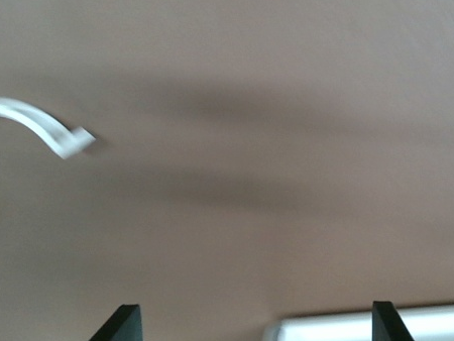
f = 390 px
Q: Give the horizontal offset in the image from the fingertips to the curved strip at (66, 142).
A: It comes to 19.4 cm left.
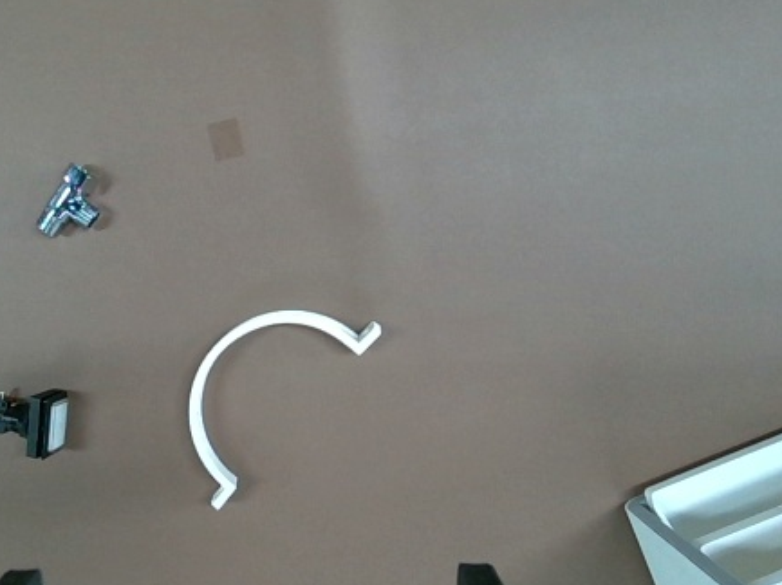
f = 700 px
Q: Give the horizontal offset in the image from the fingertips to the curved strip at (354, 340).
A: It comes to 5.5 cm right.
